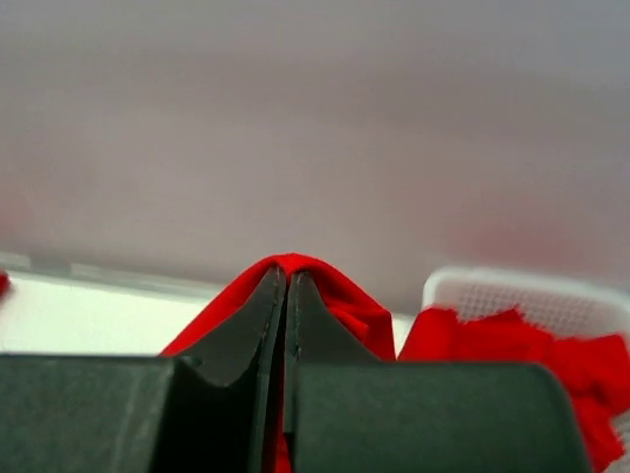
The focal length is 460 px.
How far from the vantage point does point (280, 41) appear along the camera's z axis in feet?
1.322

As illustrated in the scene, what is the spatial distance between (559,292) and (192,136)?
475 millimetres

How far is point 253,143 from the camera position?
1.622ft

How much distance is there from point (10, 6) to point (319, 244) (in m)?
0.410

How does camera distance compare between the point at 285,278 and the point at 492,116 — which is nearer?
the point at 285,278

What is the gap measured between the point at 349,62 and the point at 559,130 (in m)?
0.204

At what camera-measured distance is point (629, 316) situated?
0.551 metres

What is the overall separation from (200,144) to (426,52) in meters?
0.257

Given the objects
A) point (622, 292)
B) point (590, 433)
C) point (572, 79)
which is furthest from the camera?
point (622, 292)

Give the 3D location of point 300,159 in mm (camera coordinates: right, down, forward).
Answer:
(-16, -84, 501)

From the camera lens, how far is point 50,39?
1.433 ft

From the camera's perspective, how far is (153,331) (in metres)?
0.663

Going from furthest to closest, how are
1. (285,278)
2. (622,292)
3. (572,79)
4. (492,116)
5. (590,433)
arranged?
1. (622,292)
2. (590,433)
3. (492,116)
4. (572,79)
5. (285,278)

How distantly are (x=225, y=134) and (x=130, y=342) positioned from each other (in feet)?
1.136

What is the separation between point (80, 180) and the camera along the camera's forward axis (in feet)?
1.922

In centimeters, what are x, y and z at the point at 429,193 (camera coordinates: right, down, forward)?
(12.6, -4.8, 50.8)

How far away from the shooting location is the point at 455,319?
1.928 feet

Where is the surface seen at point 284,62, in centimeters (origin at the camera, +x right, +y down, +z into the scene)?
(-2.8, -15.9, 41.6)

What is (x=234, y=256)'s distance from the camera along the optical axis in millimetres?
652

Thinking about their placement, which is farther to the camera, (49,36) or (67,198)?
(67,198)

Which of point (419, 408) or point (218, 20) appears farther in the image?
point (218, 20)

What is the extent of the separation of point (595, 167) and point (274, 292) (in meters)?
0.443

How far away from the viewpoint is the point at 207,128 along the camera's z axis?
489 millimetres
